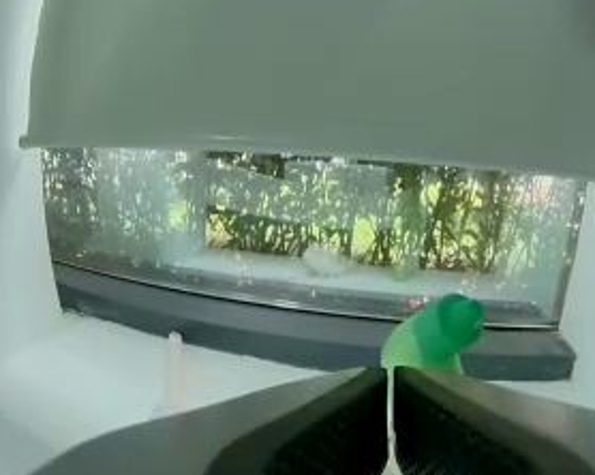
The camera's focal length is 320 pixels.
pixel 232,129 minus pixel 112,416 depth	-7.8 cm
